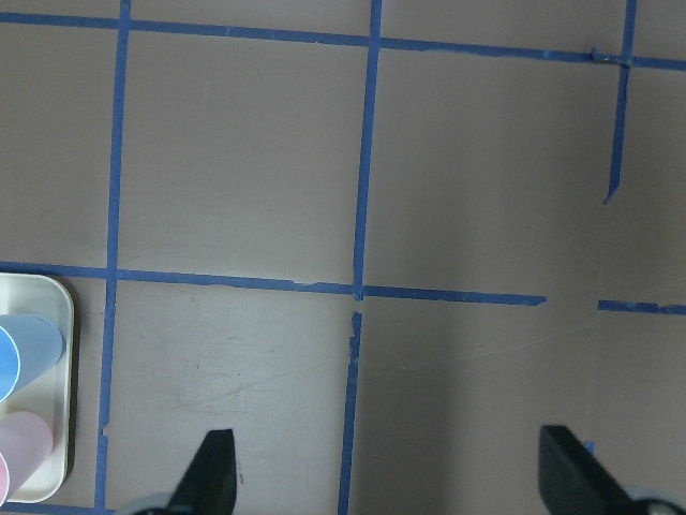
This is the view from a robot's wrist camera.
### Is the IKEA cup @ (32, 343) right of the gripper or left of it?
left

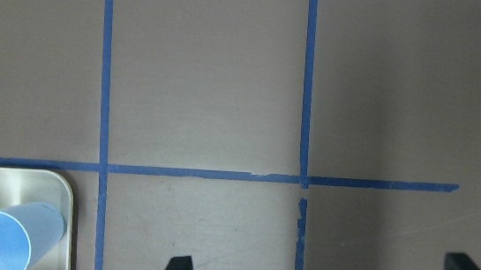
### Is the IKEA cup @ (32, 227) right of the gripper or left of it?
left

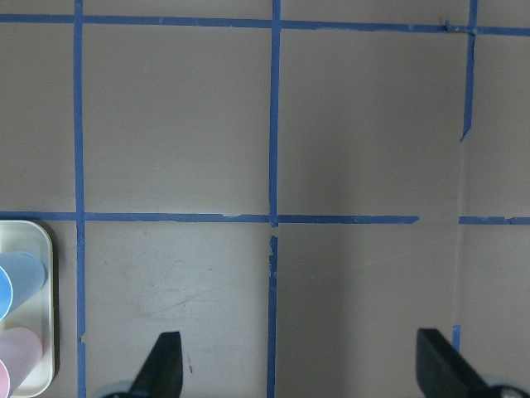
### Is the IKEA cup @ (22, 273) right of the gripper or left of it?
left

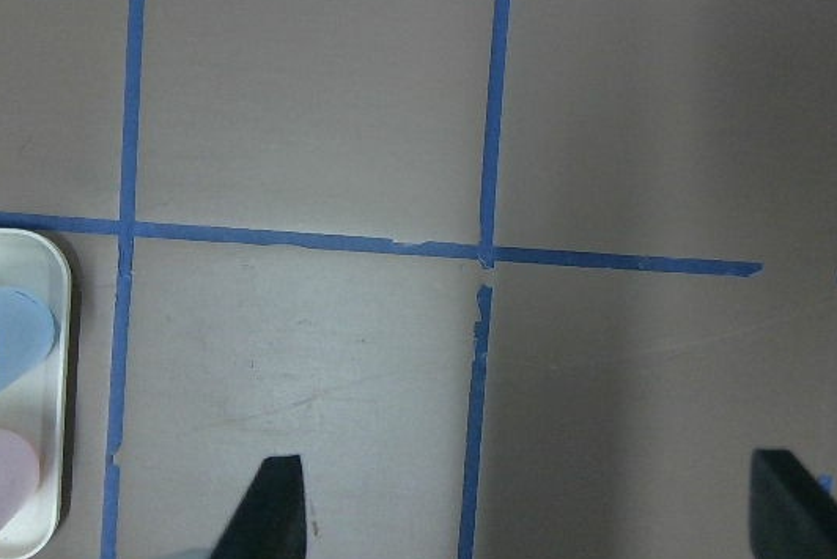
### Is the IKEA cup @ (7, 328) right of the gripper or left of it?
left

